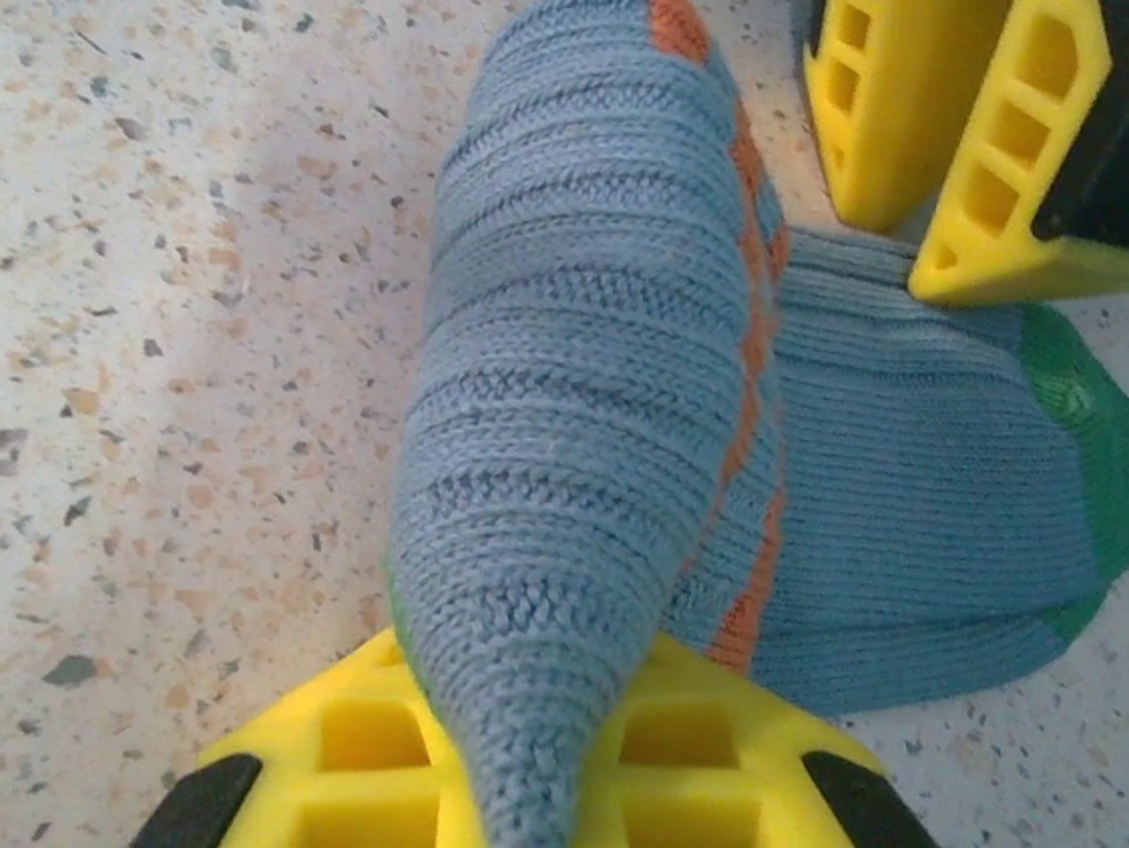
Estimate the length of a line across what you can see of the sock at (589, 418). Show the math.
Physical size: about 3.3 cm
Edges: (417, 394), (737, 439)
Size in the image = sqrt((737 - 417)^2 + (439 - 394)^2) = 323 px
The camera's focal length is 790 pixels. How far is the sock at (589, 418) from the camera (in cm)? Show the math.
Depth = focal length * physical size / size in the image = 790 * 3.3 / 323 = 8.1 cm
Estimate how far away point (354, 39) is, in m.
0.132
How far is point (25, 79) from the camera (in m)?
0.109
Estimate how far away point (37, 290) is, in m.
0.102
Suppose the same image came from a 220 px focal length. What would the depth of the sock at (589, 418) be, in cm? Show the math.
Depth = focal length * physical size / size in the image = 220 * 3.3 / 323 = 2.2 cm
